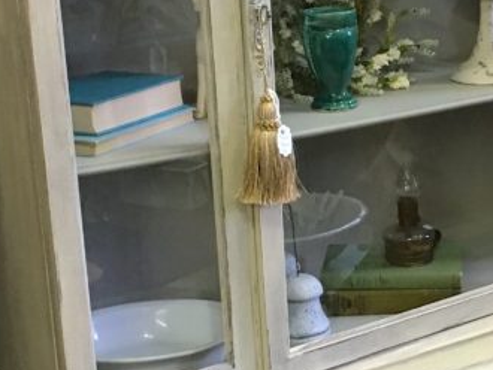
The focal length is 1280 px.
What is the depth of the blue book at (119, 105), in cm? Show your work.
Opposite edges: (71, 110), (182, 91)
Actual size ~ 13.4 cm
Apparent size = sqrt((182 - 71)**2 + (110 - 91)**2) = 113 px
Depth = focal length * actual size / apparent size = 1280 * 13.4 / 113 = 151.8 cm
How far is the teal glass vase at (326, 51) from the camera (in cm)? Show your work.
Opposite edges: (330, 4), (330, 112)
Actual size ~ 14.8 cm
Apparent size = 112 - 4 = 108 px
Depth = focal length * actual size / apparent size = 1280 * 14.8 / 108 = 175.4 cm
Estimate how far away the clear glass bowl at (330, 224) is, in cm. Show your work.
Opposite edges: (284, 240), (366, 207)
Actual size ~ 12.3 cm
Apparent size = sqrt((366 - 284)**2 + (240 - 207)**2) = 88 px
Depth = focal length * actual size / apparent size = 1280 * 12.3 / 88 = 178.9 cm
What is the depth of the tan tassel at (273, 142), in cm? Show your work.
Opposite edges: (271, 91), (255, 207)
Actual size ~ 14.3 cm
Apparent size = sqrt((271 - 255)**2 + (207 - 91)**2) = 117 px
Depth = focal length * actual size / apparent size = 1280 * 14.3 / 117 = 156.4 cm
